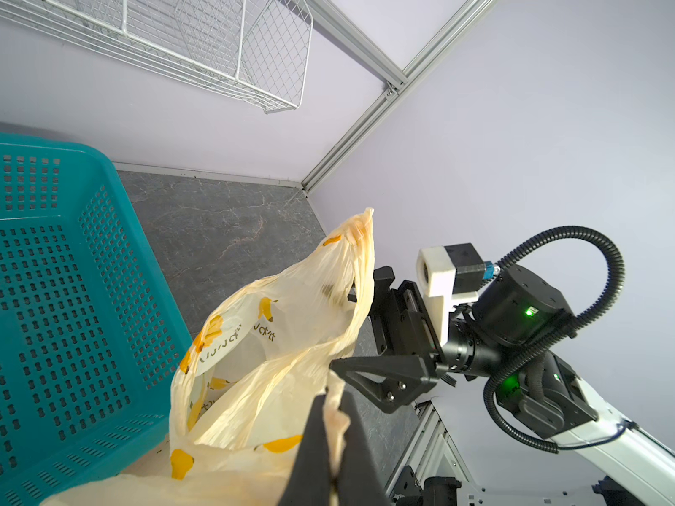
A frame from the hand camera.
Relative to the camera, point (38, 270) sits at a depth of 0.347 metres.
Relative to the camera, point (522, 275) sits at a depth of 0.274 metres.
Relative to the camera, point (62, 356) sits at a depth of 0.326 metres.
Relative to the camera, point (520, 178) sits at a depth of 0.653 metres.
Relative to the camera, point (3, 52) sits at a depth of 0.317 metres.
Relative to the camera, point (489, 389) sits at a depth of 0.297 metres.
